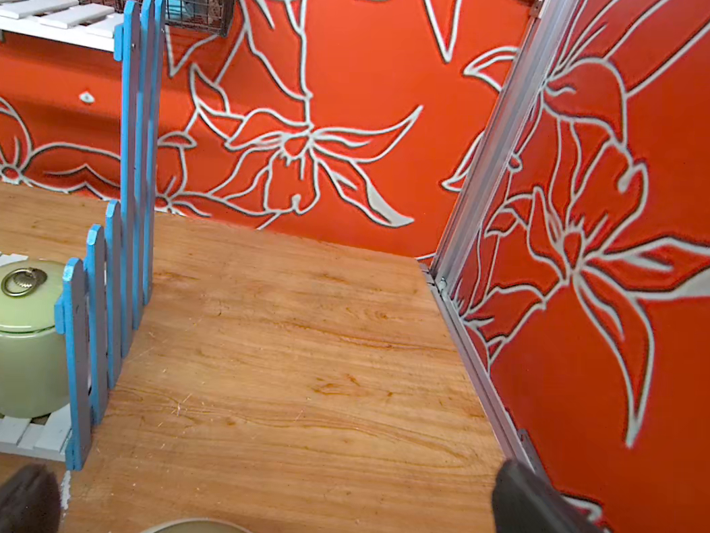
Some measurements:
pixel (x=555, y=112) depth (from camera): 23.2 inches
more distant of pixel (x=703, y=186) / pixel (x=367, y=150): pixel (x=367, y=150)
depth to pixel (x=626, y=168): 18.7 inches
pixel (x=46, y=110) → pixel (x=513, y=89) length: 25.7 inches
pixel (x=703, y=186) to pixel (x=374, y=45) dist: 14.8 inches
